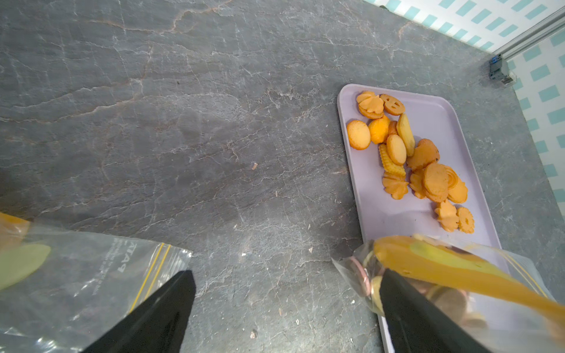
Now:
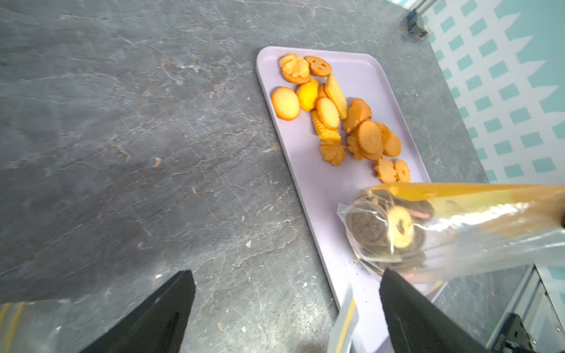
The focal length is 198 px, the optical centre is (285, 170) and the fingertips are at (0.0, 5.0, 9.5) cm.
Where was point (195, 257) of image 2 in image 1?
[270, 247]
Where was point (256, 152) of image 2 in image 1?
[326, 172]
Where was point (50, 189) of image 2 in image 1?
[190, 171]
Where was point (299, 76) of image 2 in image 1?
[373, 112]
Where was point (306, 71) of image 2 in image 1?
[380, 109]
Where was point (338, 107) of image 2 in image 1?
[406, 144]
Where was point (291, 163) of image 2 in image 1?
[356, 188]
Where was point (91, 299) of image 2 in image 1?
[201, 256]
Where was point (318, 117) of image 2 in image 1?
[386, 151]
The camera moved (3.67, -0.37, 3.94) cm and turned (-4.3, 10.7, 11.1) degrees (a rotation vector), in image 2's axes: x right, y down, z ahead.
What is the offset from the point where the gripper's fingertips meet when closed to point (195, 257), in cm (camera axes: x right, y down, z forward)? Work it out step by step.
In image 1: (270, 247)
Lens distortion: small
Without the rotation = (270, 247) rotated by (4.3, -10.7, -11.1) degrees = (247, 237)
Shift in x = 247 - 195 = 52 px
Pixels from centre = 247 - 285 = -38 px
Depth = (focal length × move right - pixels from centre × move ahead) / shift = (198 × 3.67 - (-38) × 3.94) / 52 = (726.66 - (-149.72)) / 52 = 876.38 / 52 = 16.9 cm
Right of the camera ≈ -7.7 cm
Down from the camera ≈ 6.9 cm
From the fingertips = (right, down, depth) - fingertips = (-7.7, 6.9, 16.9) - (0.0, 5.0, 9.5) = (-7.7, 1.9, 7.4) cm
Would closing now pinch that exact spot? no
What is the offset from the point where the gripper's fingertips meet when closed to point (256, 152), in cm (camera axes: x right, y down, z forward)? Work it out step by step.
In image 1: (326, 172)
Lens distortion: small
Without the rotation = (326, 172) rotated by (4.3, -10.7, -11.1) degrees = (287, 153)
Shift in x = 287 - 256 = 31 px
Pixels from centre = 287 - 285 = 2 px
Depth = (focal length × move right - pixels from centre × move ahead) / shift = (198 × 3.67 - 2 × 3.94) / 31 = (726.66 - 7.88) / 31 = 718.78 / 31 = 23.2 cm
Right of the camera = (x - centre x) × depth / focal length = (256 - 285) × 23.2 / 198 = -3.4 cm
Down from the camera = (y - centre y) × depth / focal length = (152 - 170) × 23.2 / 198 = -2.1 cm
From the fingertips = (right, down, depth) - fingertips = (-3.4, -2.1, 23.2) - (0.0, 5.0, 9.5) = (-3.4, -7.1, 13.7) cm
Would closing now pinch that exact spot? no
